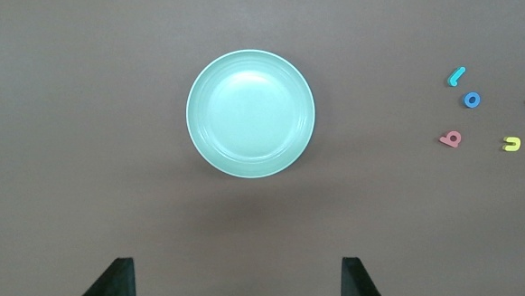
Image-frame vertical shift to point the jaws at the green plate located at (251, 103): up
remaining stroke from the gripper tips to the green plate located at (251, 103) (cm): 40.1
